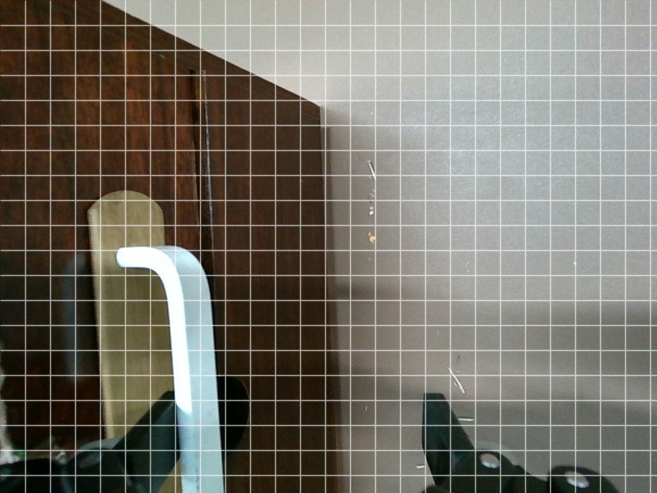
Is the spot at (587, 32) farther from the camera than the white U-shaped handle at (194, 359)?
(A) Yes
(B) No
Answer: A
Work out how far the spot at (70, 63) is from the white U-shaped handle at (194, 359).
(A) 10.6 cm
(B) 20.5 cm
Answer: A
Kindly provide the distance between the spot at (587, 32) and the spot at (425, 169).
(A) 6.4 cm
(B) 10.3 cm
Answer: B
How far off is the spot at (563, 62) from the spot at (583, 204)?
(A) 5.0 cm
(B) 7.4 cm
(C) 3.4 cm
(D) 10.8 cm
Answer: B
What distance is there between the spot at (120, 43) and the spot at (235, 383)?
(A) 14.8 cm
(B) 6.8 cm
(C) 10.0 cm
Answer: A
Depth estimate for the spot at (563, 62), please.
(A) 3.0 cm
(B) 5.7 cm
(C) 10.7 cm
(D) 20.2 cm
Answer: D
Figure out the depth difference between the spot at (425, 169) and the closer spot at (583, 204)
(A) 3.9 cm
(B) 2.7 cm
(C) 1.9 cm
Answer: A
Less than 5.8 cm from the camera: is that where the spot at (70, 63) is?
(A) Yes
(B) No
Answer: B
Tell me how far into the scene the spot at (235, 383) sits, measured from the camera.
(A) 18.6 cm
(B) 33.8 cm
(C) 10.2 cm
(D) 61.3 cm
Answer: A
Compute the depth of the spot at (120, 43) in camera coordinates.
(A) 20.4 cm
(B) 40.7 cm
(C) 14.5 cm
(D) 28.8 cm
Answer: C
